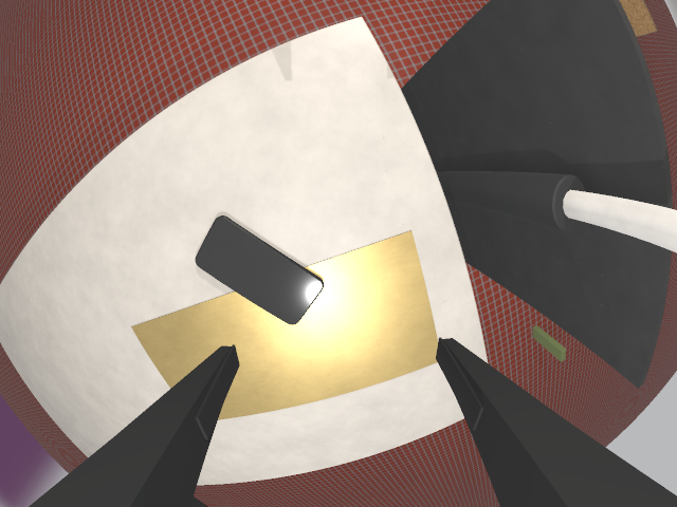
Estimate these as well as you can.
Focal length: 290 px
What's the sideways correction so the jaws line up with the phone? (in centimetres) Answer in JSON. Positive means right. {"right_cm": -9.4}
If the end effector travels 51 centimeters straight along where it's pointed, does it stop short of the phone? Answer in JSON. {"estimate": false}
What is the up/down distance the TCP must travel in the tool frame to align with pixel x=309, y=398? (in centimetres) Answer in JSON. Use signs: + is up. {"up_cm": -26.9}
